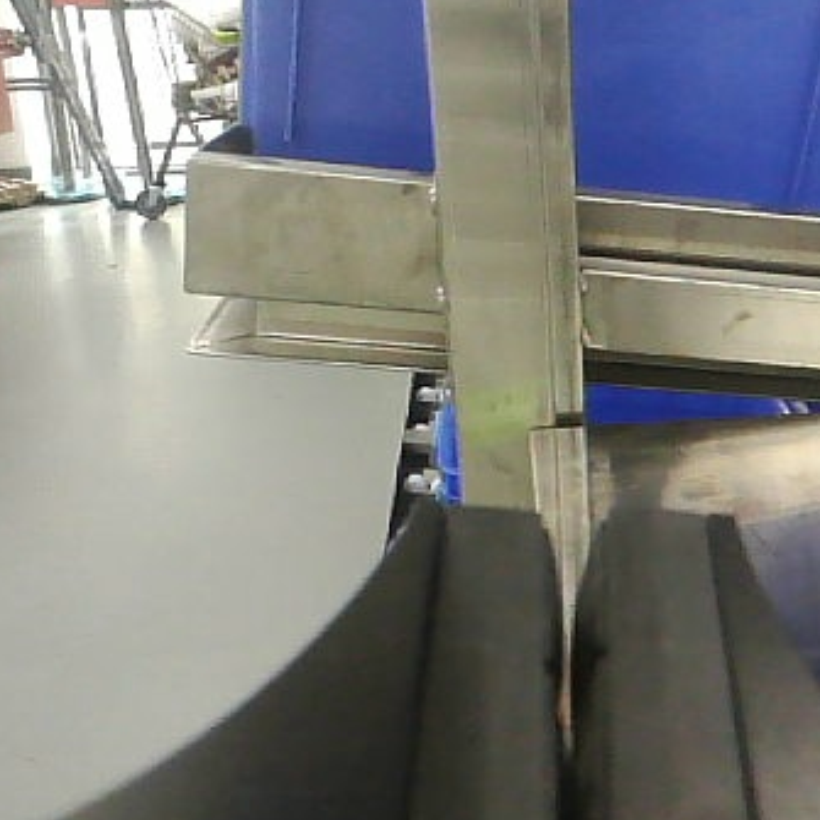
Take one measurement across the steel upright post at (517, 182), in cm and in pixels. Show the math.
Physical size ≈ 6.1 cm
Endpoints: (437, 187), (574, 180)
Size in the image = sqrt((574 - 437)^2 + (187 - 180)^2) = 137 px
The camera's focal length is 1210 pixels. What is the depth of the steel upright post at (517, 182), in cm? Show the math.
Depth = focal length * physical size / size in the image = 1210 * 6.1 / 137 = 53.9 cm
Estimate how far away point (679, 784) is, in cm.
7.6
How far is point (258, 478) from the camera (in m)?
2.117
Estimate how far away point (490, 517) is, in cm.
11.2
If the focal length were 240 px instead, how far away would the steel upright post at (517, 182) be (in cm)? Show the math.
Depth = focal length * physical size / size in the image = 240 * 6.1 / 137 = 10.7 cm
